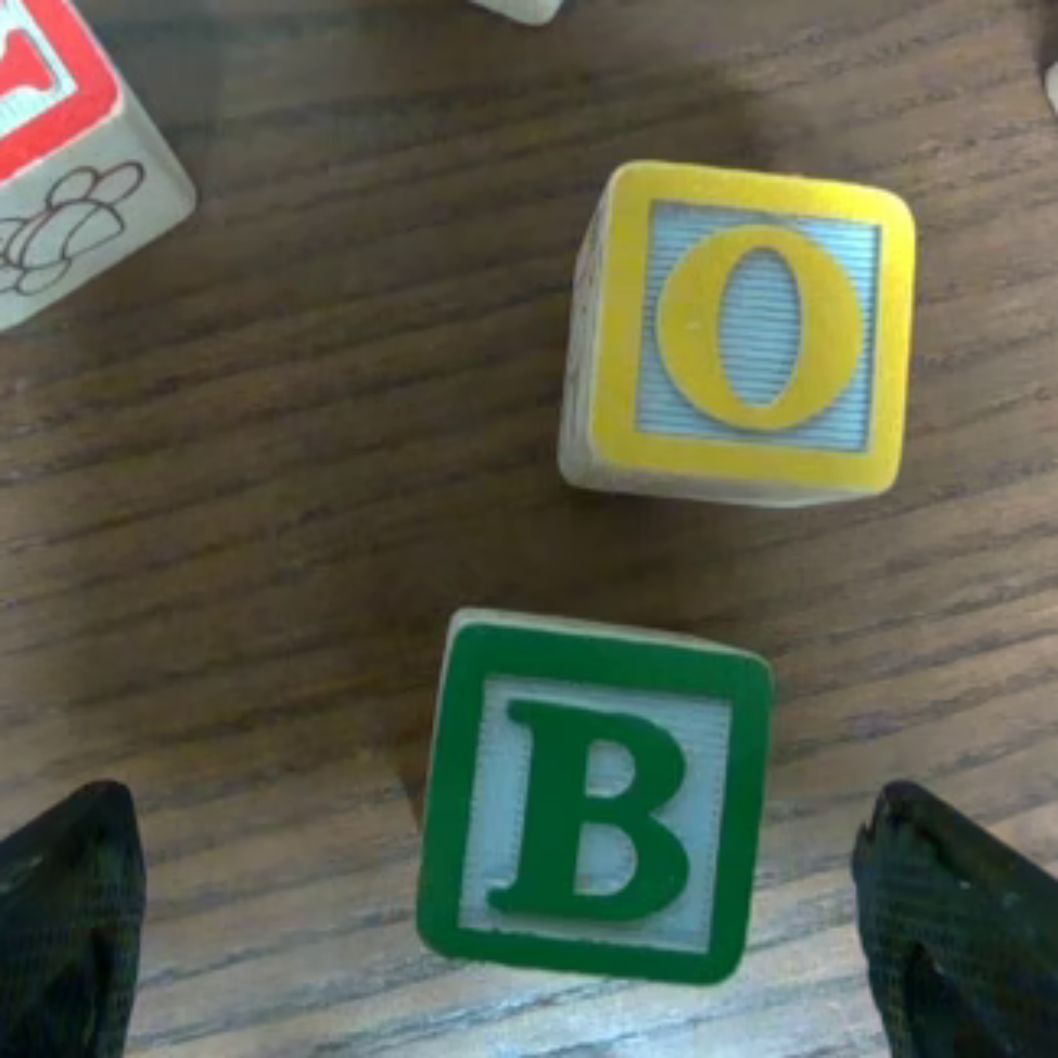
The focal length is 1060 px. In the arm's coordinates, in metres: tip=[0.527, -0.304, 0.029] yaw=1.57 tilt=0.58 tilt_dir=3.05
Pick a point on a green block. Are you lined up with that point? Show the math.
Green block: pixel (597, 776)
Where the gripper would land: (482, 846)
Gap right in the picture ≈ 0.010 m
Gap up in the picture ≈ 0.007 m
Picture right, in the arm's axes = (cos(yaw), sin(yaw)) = (cos(1.57), sin(1.57)) = (0.001, 1.000)
Picture up, in the arm's axes = (-sin(yaw), cos(yaw)) = (-1.000, 0.001)
Move = gap right · picture right + gap up · picture up = 0.010 · (0.001, 1.000) + 0.007 · (-1.000, 0.001) = (-0.007, 0.010) m
Goal = tip + move = (0.527, -0.304) + (-0.007, 0.010) = (0.520, -0.294) m
Distance to move = √((-0.007)² + 0.010²) = 0.012 m
Lined up (within 0.02 m)? 0.012 < 0.02, so yes
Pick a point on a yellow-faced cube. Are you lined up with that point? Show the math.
Yellow-faced cube: pixel (740, 304)
Where the gripper would land: (482, 846)
Gap right in the picture ≈ 0.024 m
Gap up in the picture ≈ 0.051 m
Picture right, in the arm's axes = (cos(yaw), sin(yaw)) = (cos(1.57), sin(1.57)) = (0.001, 1.000)
Picture up, in the arm's axes = (-sin(yaw), cos(yaw)) = (-1.000, 0.001)
Move = gap right · picture right + gap up · picture up = 0.024 · (0.001, 1.000) + 0.051 · (-1.000, 0.001) = (-0.051, 0.024) m
Goal = tip + move = (0.527, -0.304) + (-0.051, 0.024) = (0.476, -0.280) m
Distance to move = √((-0.051)² + 0.024²) = 0.056 m
Lined up (within 0.02 m)? 0.056 ≥ 0.02, so no
